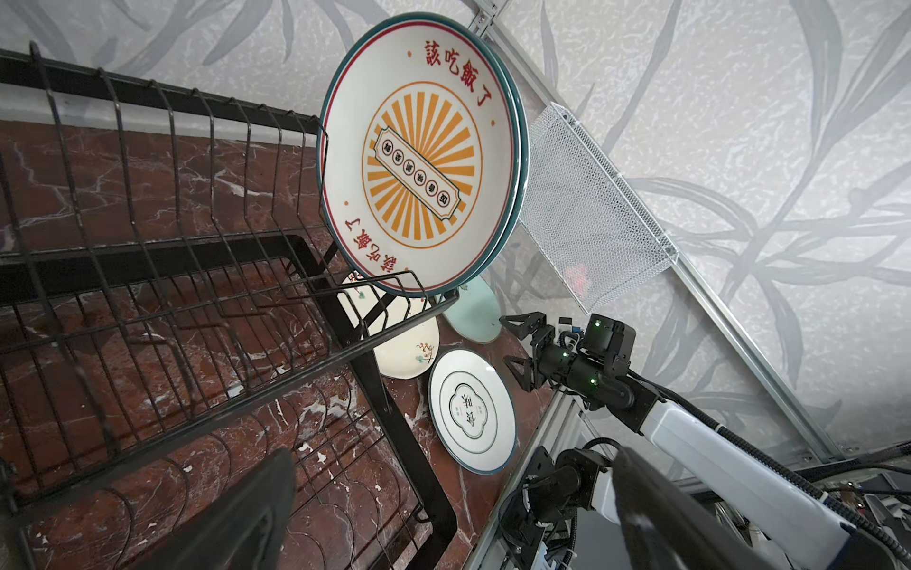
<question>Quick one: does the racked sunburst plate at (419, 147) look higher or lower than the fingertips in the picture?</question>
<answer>higher</answer>
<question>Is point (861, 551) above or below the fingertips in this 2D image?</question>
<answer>below</answer>
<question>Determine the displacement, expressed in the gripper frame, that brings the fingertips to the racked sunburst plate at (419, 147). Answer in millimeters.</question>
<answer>29 millimeters to the left, 62 millimeters up, 225 millimeters forward</answer>
